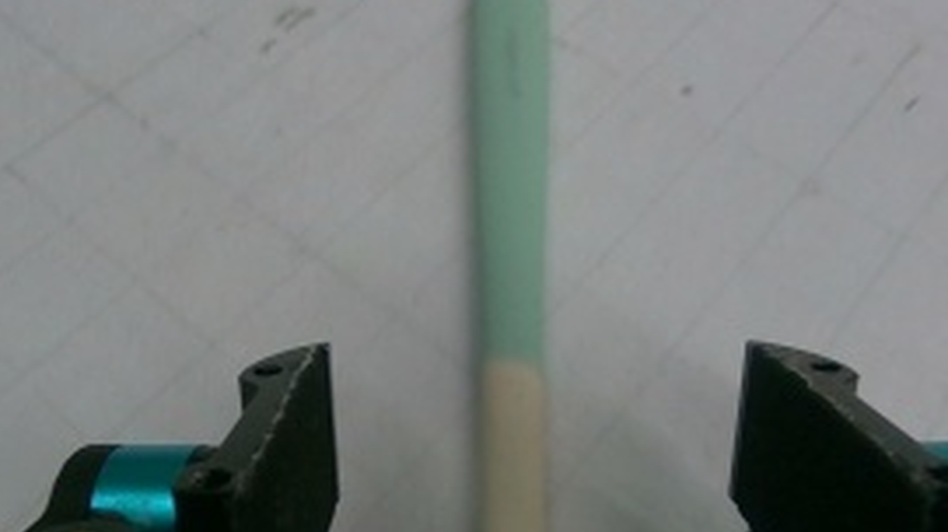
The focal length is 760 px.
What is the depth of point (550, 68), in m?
0.15
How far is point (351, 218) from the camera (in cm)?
13.8
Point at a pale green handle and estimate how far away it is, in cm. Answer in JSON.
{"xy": [512, 29], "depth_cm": 15.9}
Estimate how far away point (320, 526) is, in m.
0.09
